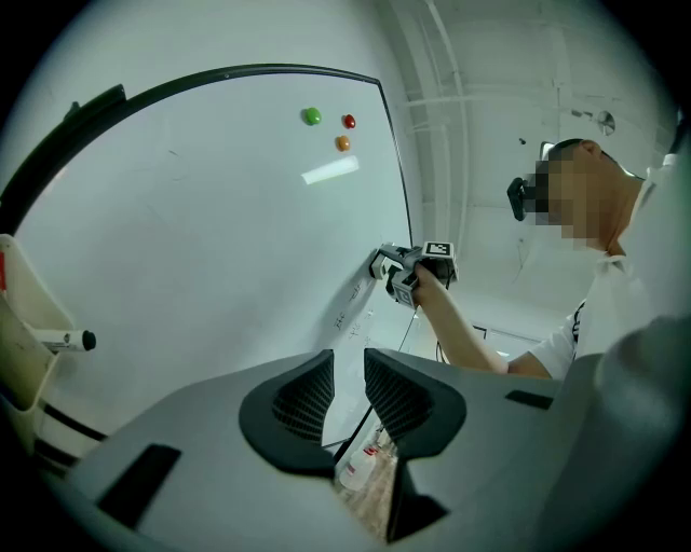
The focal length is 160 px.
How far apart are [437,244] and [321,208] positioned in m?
0.270

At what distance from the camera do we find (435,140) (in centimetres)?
137.8

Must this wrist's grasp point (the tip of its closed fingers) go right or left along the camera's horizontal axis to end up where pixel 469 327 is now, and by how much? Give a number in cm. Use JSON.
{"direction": "right", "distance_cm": 23.3}

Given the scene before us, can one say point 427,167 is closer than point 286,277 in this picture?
No

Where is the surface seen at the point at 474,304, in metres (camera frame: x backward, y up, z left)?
(-2.050, -0.462, -1.888)

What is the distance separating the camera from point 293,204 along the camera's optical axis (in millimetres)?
219

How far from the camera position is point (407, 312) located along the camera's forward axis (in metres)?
0.894

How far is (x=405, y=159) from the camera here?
1.419 meters

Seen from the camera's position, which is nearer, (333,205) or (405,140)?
(333,205)

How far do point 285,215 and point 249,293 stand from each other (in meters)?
0.118

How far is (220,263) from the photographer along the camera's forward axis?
6.22 inches

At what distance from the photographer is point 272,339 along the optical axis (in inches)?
9.05

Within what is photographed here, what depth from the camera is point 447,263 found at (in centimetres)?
31.1

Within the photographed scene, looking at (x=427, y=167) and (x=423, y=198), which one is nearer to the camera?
(x=427, y=167)

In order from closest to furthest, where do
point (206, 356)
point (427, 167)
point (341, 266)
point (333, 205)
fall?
point (206, 356), point (333, 205), point (341, 266), point (427, 167)

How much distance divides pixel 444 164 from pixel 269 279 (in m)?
2.155

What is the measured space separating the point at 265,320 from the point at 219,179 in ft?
0.624

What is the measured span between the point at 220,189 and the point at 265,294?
0.471ft

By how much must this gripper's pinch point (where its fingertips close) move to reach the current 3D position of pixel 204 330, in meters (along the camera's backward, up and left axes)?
(-0.040, -0.014, 0.176)

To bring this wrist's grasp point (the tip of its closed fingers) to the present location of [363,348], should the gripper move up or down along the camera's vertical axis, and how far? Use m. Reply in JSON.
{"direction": "down", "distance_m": 0.192}

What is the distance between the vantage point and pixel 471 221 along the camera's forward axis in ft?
6.590

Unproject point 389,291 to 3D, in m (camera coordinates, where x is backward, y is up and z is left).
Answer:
(-0.410, -0.046, -0.107)

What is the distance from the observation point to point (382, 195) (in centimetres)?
42.4

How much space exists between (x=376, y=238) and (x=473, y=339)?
328mm

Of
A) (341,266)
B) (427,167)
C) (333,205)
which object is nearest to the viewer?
(333,205)

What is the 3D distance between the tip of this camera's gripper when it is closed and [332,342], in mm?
273

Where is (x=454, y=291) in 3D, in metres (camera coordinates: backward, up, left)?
(-2.280, -0.282, -1.661)
